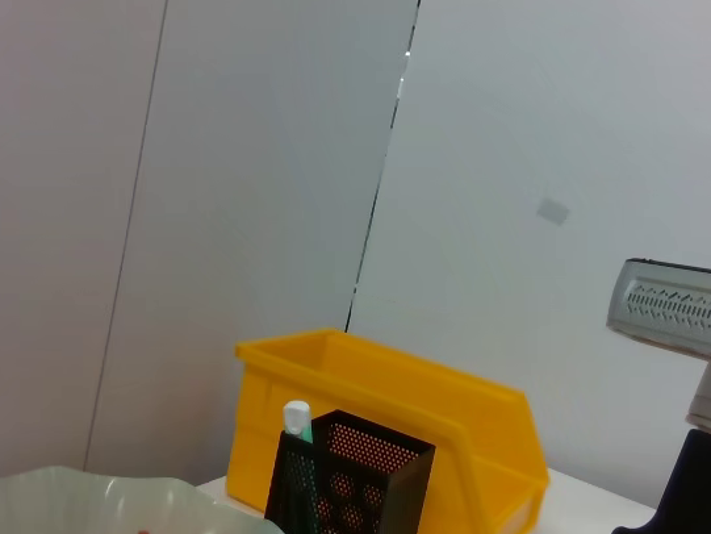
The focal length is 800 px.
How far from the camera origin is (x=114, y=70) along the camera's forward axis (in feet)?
1.684

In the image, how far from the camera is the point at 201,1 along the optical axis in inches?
22.48

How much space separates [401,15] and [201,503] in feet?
1.899

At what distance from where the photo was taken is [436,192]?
35.16 inches

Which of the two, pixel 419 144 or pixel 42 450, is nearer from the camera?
pixel 42 450

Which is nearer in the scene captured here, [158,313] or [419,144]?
[158,313]

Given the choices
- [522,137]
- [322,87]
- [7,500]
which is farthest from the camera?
[522,137]

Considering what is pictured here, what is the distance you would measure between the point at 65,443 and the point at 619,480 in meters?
0.559

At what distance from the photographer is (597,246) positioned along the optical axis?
2.732 feet

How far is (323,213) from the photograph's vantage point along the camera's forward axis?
2.668 ft

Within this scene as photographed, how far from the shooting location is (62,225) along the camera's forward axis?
0.506 metres

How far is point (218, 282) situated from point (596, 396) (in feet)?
1.382

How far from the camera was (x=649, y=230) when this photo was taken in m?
0.813

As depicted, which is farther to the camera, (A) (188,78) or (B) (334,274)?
(B) (334,274)

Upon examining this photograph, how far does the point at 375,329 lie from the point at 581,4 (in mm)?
410

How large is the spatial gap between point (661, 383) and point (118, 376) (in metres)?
0.535

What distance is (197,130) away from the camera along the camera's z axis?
601 millimetres

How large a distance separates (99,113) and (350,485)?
27.9 cm

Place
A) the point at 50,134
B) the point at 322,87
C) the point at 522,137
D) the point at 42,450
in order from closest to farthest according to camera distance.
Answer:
the point at 50,134 → the point at 42,450 → the point at 322,87 → the point at 522,137

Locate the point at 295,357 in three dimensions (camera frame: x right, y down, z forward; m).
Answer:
(-0.049, 0.073, 0.643)

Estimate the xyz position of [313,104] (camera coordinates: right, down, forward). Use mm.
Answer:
(-39, -150, 741)

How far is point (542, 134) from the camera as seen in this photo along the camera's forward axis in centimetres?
84.7

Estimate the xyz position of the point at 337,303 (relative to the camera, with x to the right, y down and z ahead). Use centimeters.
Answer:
(-2.1, 4.1, 89.2)
